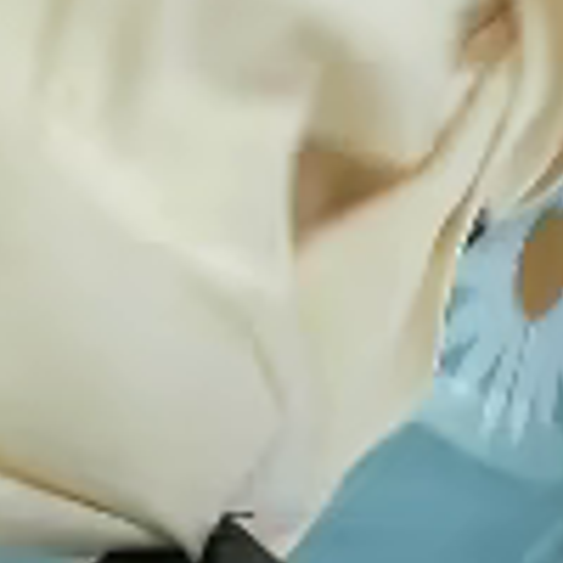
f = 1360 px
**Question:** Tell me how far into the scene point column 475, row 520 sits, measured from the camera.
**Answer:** 0.473 m

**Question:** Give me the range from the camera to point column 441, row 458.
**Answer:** 0.447 m

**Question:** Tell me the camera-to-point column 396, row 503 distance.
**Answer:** 0.432 m

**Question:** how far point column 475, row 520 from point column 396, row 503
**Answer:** 0.053 m

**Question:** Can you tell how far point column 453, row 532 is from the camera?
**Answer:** 0.464 m

